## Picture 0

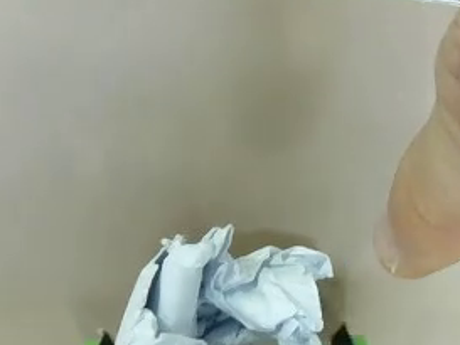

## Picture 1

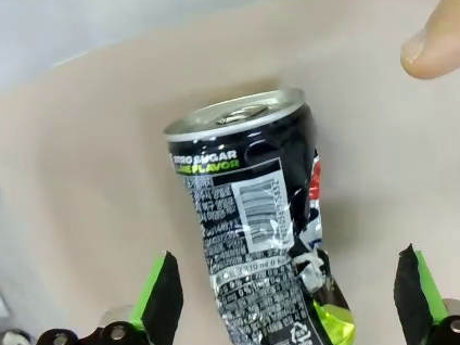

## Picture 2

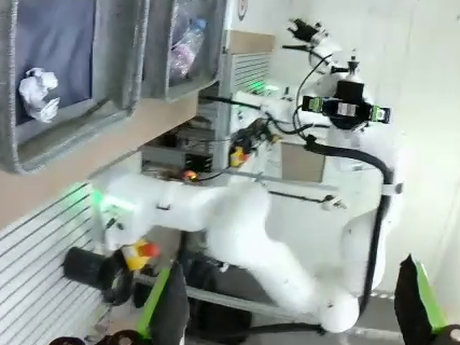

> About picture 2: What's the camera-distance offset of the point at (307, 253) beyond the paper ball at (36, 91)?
3.505 m
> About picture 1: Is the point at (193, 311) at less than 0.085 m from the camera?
No
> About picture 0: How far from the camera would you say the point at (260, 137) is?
0.146 m
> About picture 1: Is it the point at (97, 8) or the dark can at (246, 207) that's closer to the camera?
The dark can at (246, 207)
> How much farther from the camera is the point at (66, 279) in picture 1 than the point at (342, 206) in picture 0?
0.040 m
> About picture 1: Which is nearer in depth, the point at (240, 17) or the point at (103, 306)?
The point at (240, 17)
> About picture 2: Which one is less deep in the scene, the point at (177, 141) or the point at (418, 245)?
The point at (177, 141)
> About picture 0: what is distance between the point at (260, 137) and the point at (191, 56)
0.025 m
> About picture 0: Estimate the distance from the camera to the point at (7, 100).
0.141 m
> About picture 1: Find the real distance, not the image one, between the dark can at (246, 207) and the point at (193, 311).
0.094 m
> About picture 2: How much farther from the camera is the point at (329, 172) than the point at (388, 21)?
0.543 m
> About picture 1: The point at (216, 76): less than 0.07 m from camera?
No
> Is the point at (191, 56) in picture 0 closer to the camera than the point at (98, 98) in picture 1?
Yes
